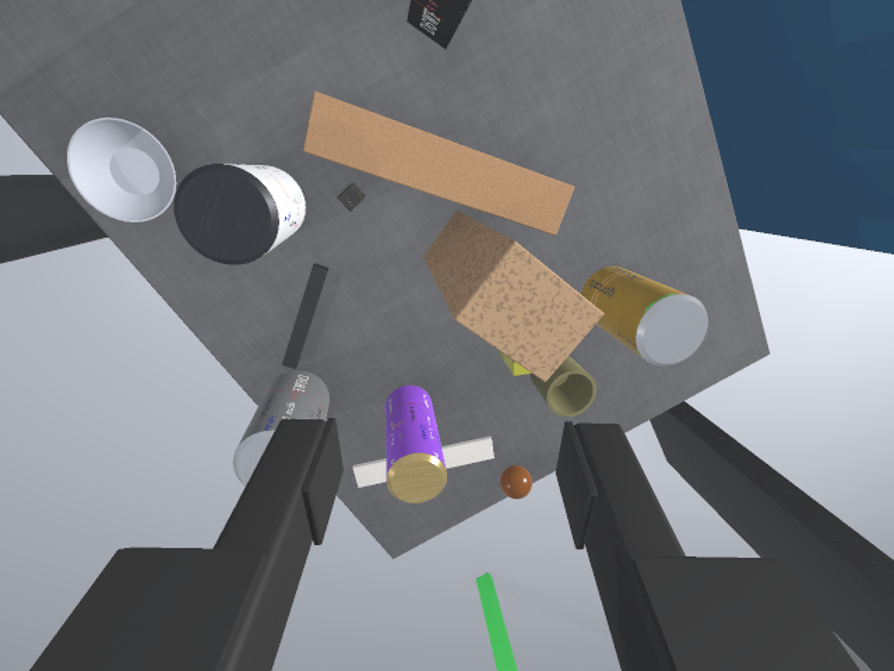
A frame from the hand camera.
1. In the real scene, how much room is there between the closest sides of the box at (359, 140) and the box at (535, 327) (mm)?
8 mm
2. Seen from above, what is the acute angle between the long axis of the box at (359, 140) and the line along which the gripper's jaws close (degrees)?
17°
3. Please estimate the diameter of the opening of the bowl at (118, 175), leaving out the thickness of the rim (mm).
77 mm
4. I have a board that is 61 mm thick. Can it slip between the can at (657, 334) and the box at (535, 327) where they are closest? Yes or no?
Yes
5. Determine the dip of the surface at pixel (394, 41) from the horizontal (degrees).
0°
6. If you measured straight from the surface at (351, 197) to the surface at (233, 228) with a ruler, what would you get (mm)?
103 mm
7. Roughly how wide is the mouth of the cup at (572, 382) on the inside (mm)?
47 mm
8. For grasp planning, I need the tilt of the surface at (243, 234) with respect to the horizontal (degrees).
0°
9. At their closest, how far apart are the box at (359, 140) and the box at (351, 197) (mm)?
13 mm
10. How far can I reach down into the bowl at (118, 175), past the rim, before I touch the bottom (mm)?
19 mm
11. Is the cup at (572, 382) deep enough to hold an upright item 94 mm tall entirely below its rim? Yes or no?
No
